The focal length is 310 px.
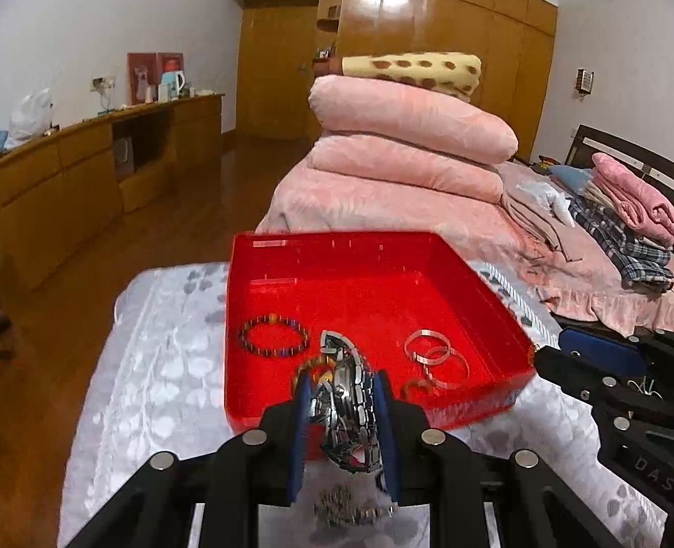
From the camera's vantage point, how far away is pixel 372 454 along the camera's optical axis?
105 mm

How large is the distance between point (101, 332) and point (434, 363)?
1.101m

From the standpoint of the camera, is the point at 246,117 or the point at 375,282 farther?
the point at 246,117

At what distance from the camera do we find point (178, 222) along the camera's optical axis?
4.984 ft

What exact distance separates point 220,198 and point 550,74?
3.568 m

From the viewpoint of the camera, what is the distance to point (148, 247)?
50.93 inches

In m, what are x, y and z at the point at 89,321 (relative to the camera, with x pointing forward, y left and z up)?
(0.876, 0.927, -0.154)

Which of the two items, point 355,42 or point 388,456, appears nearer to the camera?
point 388,456

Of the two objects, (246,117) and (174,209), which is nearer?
(174,209)

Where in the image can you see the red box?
(262, 399)

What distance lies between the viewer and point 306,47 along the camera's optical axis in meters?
2.888

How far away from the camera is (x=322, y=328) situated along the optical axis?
0.316m

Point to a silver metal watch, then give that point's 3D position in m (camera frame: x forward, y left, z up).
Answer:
(347, 404), at (0.112, -0.004, -0.050)

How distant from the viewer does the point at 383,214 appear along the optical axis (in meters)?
0.753

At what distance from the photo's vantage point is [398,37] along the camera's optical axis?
2.420 meters

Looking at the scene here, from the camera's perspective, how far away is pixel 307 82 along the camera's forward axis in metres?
3.144

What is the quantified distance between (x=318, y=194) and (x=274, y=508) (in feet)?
2.373

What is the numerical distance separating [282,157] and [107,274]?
6.707 feet

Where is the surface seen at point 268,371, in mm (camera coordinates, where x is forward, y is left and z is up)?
(261, 61, -86)
